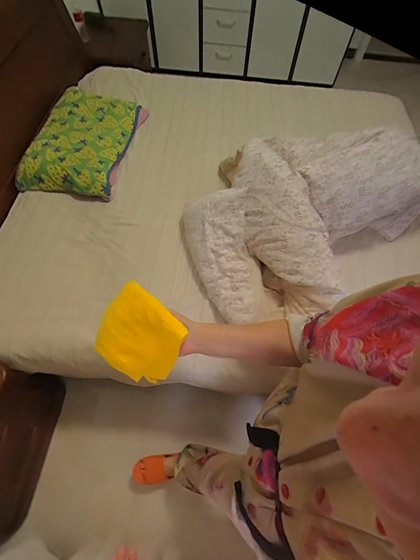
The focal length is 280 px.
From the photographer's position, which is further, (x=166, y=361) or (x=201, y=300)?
(x=201, y=300)

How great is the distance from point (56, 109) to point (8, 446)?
1462 millimetres

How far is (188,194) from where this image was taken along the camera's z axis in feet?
5.480

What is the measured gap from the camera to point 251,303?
3.099ft

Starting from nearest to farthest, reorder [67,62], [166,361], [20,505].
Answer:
[166,361]
[20,505]
[67,62]

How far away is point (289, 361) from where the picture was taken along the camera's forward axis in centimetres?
50.1

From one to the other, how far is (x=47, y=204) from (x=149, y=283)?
58.7cm

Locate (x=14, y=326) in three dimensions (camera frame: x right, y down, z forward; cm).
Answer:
(-70.0, 16.6, 101.5)

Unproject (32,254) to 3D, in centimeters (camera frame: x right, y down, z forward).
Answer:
(-70.7, -10.2, 113.0)

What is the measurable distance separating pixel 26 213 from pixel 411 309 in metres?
1.405

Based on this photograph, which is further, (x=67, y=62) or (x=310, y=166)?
(x=67, y=62)

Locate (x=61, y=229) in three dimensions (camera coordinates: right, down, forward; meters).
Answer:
(-0.622, -0.213, 1.185)

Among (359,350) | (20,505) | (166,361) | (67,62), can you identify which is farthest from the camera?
(67,62)

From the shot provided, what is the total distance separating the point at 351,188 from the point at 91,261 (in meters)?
1.030

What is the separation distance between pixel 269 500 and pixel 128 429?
974 millimetres

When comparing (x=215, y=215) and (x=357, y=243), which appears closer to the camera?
(x=215, y=215)

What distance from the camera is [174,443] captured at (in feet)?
4.270

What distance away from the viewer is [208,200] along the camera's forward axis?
1055mm

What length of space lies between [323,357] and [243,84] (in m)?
1.863

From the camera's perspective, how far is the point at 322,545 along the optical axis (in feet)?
0.867

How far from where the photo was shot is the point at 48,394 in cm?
113.5

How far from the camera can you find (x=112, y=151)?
1.318 m

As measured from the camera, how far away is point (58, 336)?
39.58 inches
